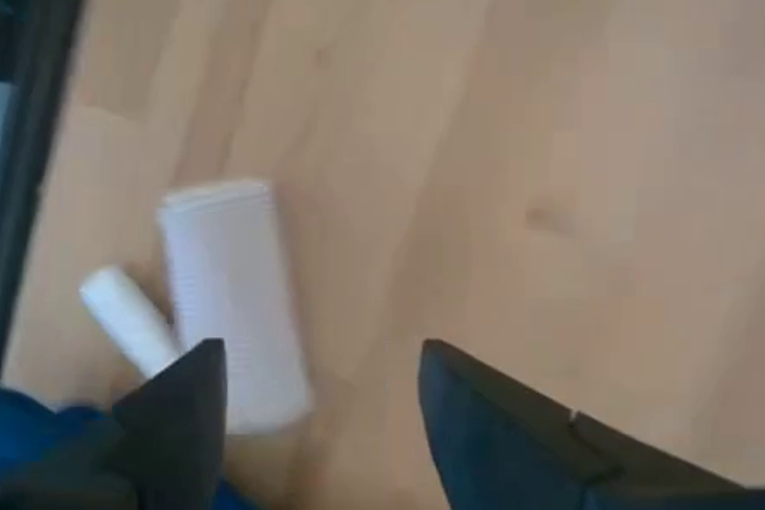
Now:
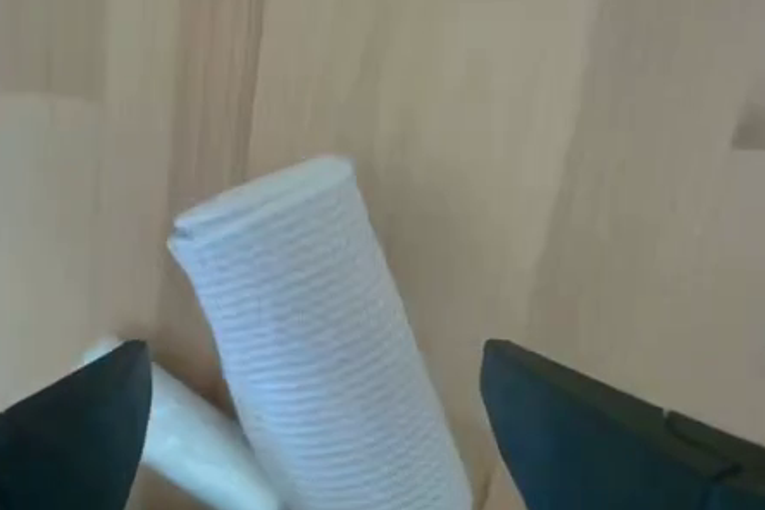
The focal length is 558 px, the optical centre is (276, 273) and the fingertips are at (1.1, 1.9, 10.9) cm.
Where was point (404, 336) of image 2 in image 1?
[279, 286]
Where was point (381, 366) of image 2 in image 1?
[262, 300]
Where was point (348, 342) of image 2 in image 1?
[246, 284]
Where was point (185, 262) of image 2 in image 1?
[164, 223]
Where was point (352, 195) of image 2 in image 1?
[265, 203]
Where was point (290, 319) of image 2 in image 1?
[213, 264]
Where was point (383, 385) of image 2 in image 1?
[262, 311]
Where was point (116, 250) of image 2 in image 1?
[132, 211]
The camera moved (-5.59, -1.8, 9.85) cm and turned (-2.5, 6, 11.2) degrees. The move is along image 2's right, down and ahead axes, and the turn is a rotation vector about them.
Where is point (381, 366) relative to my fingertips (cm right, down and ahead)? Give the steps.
Same point in image 1: (262, 300)
Lens distortion: small
Corrected for the turn = (262, 300) rotated by (2.5, -6, -11.2) degrees = (207, 284)
Shift in x = 207 - 381 = -174 px
Pixels from centre = 207 - 276 = -69 px
Depth = (focal length · move right - pixels from centre · move ahead) / shift = (558 · (-5.59) - (-69) · 9.85) / (-174) = (-3119.22 - (-679.65)) / (-174) = -2439.57 / (-174) = 14.0 cm
Right of the camera = (x - centre x) · depth / focal length = (381 - 276) · 14.0 / 558 = 2.6 cm
Down from the camera = (y - centre y) · depth / focal length = (366 - 273) · 14.0 / 558 = 2.3 cm
From the fingertips = (right, down, depth) - fingertips = (2.6, 2.3, 14.0) - (1.1, 1.9, 10.9) = (1.5, 0.4, 3.1) cm
If I closed now, would that point be between the fingertips? no
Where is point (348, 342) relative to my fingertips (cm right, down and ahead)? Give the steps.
Same point in image 1: (246, 284)
Lens distortion: small
Corrected for the turn = (246, 284) rotated by (2.5, -6, -11.2) degrees = (188, 271)
Shift in x = 188 - 348 = -160 px
Pixels from centre = 188 - 276 = -88 px
Depth = (focal length · move right - pixels from centre · move ahead) / shift = (558 · (-5.59) - (-88) · 9.85) / (-160) = (-3119.22 - (-866.8)) / (-160) = -2252.42 / (-160) = 14.1 cm
Right of the camera = (x - centre x) · depth / focal length = (348 - 276) · 14.1 / 558 = 1.8 cm
Down from the camera = (y - centre y) · depth / focal length = (342 - 273) · 14.1 / 558 = 1.7 cm
From the fingertips = (right, down, depth) - fingertips = (1.8, 1.7, 14.1) - (1.1, 1.9, 10.9) = (0.7, -0.2, 3.2) cm
If I closed now, would that point be between the fingertips? no
